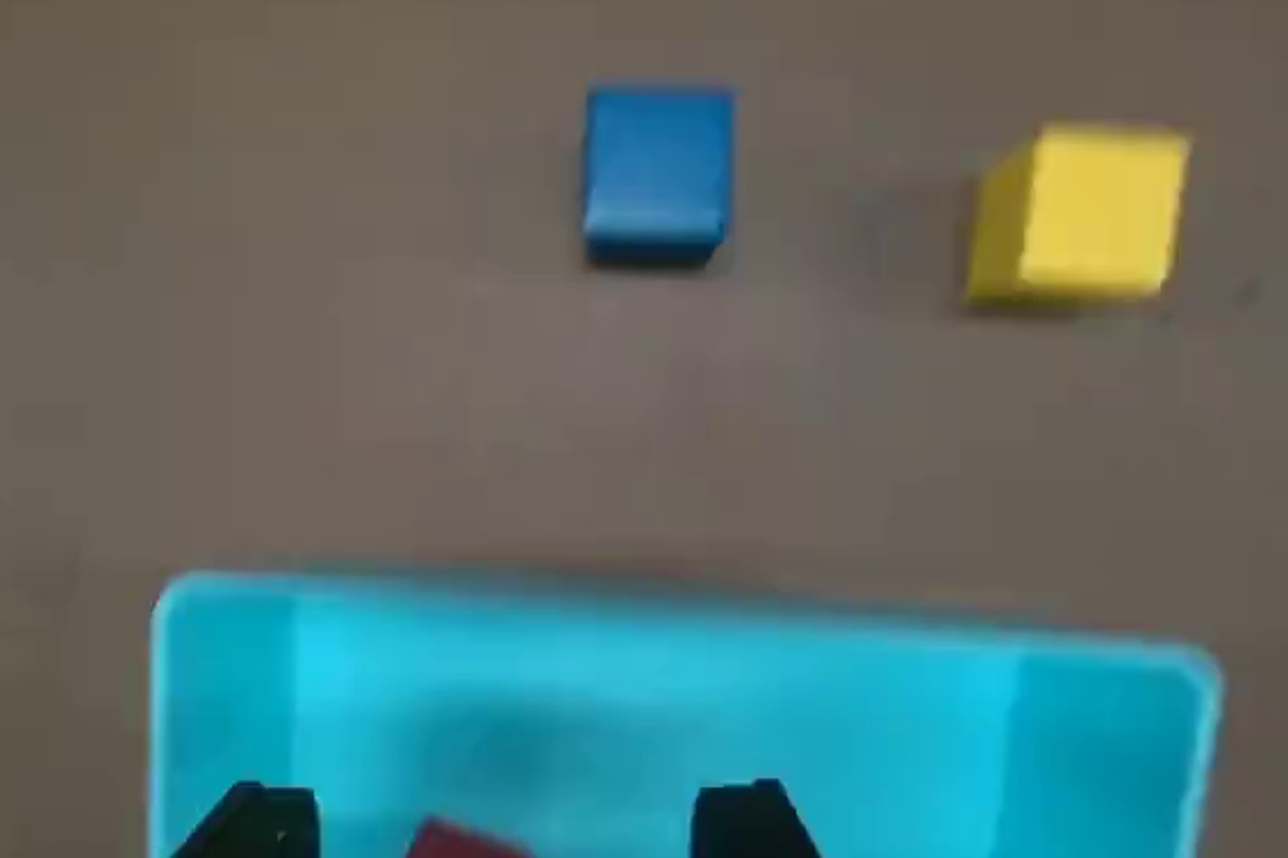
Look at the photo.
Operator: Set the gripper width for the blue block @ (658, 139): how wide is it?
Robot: 4.9 cm
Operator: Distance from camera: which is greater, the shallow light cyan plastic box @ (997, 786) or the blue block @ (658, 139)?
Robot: the shallow light cyan plastic box
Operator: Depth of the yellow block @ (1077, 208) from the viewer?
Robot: 29.5 cm
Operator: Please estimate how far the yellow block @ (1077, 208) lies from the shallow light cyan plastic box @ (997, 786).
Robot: 22.6 cm
